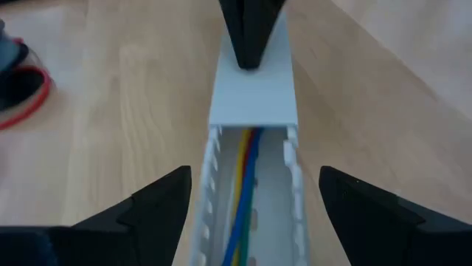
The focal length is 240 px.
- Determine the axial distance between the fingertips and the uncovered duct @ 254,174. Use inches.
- approximately 2.0 inches
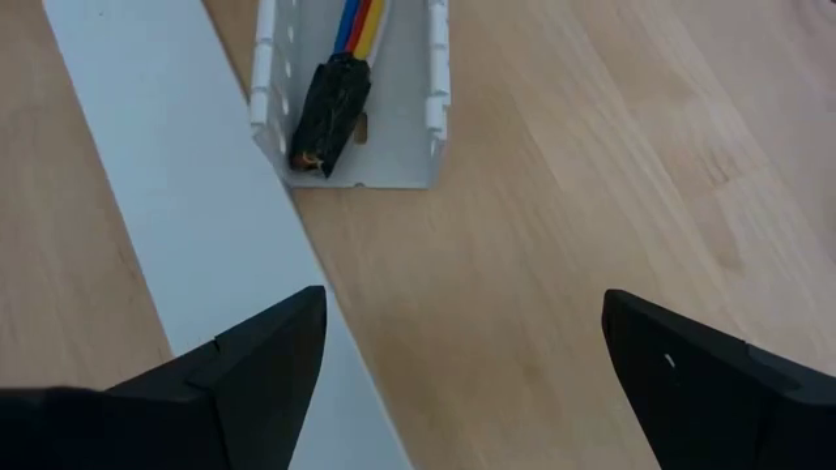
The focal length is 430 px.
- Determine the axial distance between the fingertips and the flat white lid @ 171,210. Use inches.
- approximately 2.2 inches
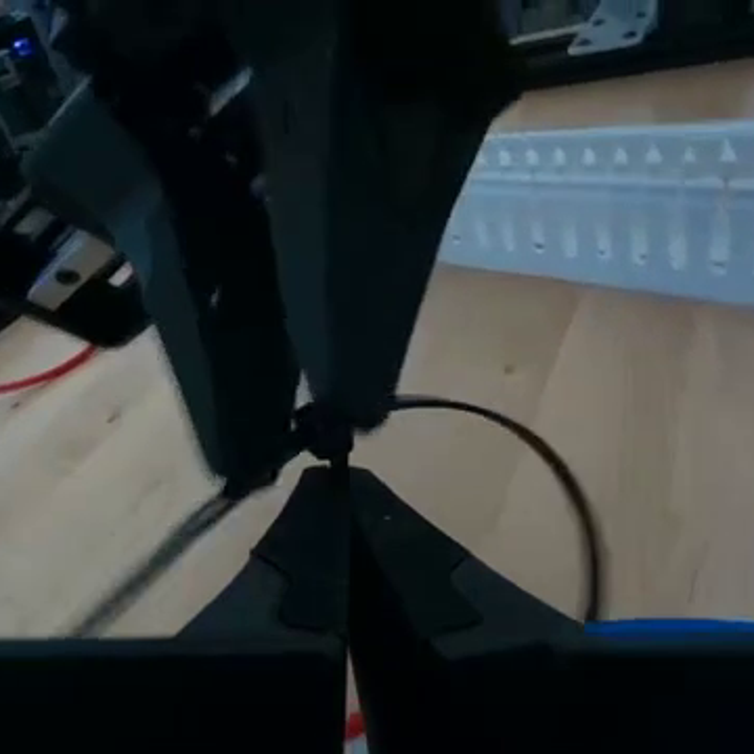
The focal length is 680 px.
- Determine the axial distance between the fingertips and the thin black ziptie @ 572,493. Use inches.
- approximately 3.3 inches
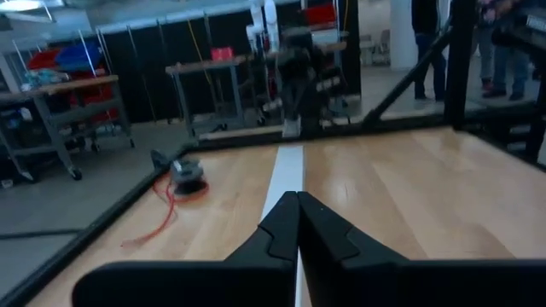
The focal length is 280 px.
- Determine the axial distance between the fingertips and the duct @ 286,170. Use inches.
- approximately 13.4 inches
